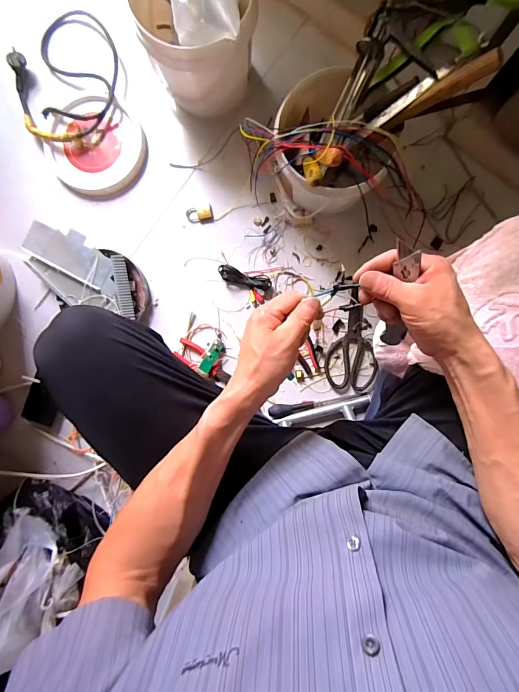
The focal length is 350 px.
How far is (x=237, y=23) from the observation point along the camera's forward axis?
0.591m

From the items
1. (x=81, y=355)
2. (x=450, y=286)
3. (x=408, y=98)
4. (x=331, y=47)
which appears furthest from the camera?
(x=331, y=47)

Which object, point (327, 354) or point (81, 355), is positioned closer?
point (81, 355)

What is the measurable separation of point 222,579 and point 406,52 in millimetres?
777

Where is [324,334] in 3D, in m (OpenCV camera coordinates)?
(0.147, -0.027, 0.797)

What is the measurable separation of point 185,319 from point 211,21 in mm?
530

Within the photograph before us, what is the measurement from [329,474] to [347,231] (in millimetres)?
595

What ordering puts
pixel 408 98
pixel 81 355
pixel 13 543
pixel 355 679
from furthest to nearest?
pixel 13 543 > pixel 408 98 > pixel 81 355 > pixel 355 679

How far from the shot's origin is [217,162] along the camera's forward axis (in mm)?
803

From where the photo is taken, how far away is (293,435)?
47.2 cm

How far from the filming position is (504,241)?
1.343 feet

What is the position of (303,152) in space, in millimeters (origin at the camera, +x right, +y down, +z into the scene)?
(83, -367, 665)

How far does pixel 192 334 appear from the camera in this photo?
0.807m

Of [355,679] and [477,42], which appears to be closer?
[355,679]

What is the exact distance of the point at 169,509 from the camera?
35.6 cm

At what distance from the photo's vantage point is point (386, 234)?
77.8cm

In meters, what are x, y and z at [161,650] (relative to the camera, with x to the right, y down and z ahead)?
(-0.065, 0.203, 0.234)

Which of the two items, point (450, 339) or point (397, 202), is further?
point (397, 202)

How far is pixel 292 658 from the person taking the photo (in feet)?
0.703

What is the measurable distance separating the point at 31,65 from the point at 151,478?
1.745m

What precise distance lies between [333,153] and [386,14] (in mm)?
250

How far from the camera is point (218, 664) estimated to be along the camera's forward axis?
211 mm

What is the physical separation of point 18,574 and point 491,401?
812mm
